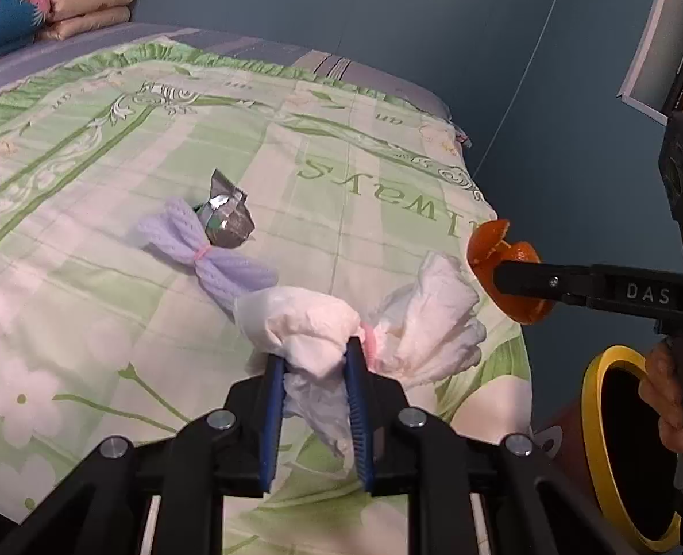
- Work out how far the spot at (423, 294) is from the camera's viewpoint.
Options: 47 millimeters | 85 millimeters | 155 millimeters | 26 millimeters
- 155 millimeters
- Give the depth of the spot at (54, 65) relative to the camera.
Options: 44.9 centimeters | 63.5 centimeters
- 63.5 centimeters
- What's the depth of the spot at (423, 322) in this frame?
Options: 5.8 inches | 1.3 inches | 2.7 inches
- 5.8 inches
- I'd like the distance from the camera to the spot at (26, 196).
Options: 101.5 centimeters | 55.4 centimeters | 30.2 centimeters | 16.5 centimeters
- 30.2 centimeters
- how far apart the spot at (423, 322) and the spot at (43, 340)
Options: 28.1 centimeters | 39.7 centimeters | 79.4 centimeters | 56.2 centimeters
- 28.1 centimeters
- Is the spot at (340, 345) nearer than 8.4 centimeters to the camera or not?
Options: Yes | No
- No
